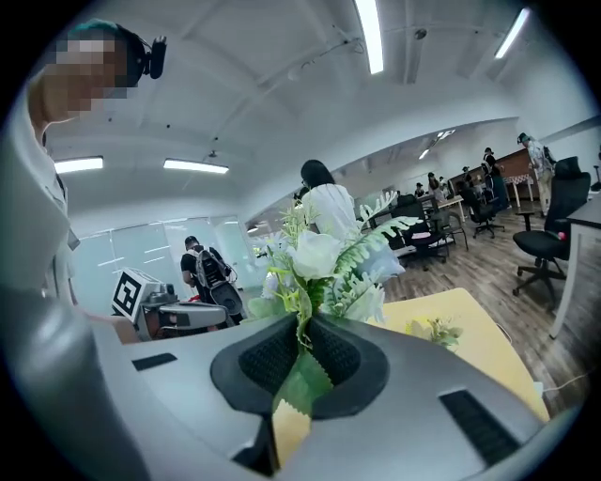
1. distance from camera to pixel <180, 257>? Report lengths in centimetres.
Around 264.3 cm
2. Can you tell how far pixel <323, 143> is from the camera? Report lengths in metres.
Around 3.014 m
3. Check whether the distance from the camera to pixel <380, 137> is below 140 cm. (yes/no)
No
